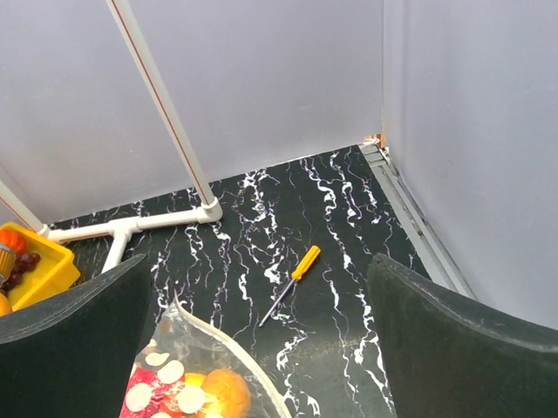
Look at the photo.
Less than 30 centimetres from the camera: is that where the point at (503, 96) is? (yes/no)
No

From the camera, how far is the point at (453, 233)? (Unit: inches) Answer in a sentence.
In camera coordinates, the point at (453, 233) has a depth of 23.8 inches.

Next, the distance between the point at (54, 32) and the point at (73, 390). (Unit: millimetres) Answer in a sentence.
The Euclidean distance from the point at (54, 32) to the point at (73, 390) measures 699 millimetres.

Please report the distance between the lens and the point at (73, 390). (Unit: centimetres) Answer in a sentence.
The distance between the lens and the point at (73, 390) is 8.5 centimetres.

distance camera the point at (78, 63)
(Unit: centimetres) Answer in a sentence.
The camera sees the point at (78, 63) at a depth of 64.5 centimetres.

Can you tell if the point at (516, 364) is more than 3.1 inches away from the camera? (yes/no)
No

